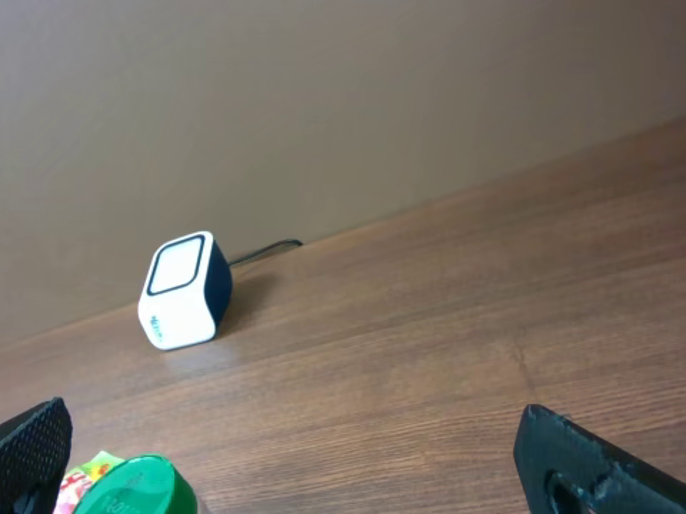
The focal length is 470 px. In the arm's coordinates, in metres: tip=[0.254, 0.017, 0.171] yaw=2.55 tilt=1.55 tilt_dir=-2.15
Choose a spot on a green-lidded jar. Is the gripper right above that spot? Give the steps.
Green-lidded jar: pixel (143, 487)
Going straight down, the gripper lands: below the image
Gap right in the image ~ -0.124 m
Gap up in the image ~ 0.090 m
Image right, in the arm's axes = (cos(yaw), sin(yaw)) = (cos(2.55), sin(2.55)) = (-0.830, 0.558)
Image up, in the arm's axes = (-sin(yaw), cos(yaw)) = (-0.558, -0.830)
Move = gap right * image right + gap up * image up = -0.124 * (-0.830, 0.558) + 0.090 * (-0.558, -0.830) = (0.053, -0.144) m
Goal = tip + move = (0.254, 0.017) + (0.053, -0.144) = (0.307, -0.127) m
Length of the move = sqrt(0.053**2 + (-0.144)**2) = 0.153 m
Lined up (within 0.02 m)? 0.153 >= 0.02, so no
